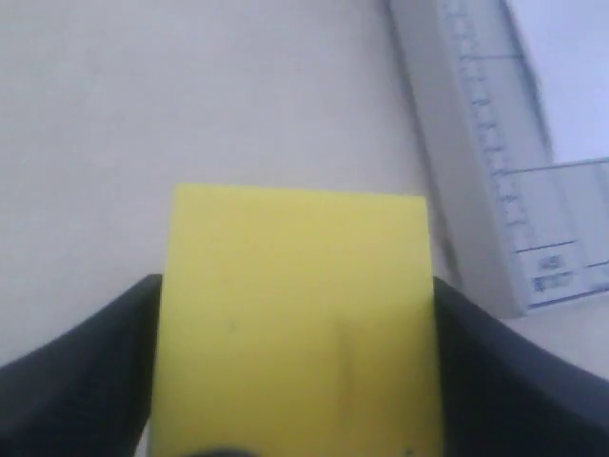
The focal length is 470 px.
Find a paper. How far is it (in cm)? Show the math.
Pixel: (297, 333)
Endpoints: (161, 320), (432, 320)
Apparent span = 432 - 161 = 271 px
True span ≈ 5.8 cm
Distance from the camera = focal length × true span / apparent span = 470 × 5.8 / 271 = 10.1 cm
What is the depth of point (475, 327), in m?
0.09
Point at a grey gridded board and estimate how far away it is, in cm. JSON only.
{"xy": [527, 218], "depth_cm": 18.2}
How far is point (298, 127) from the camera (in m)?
0.21
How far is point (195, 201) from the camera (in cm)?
10.5
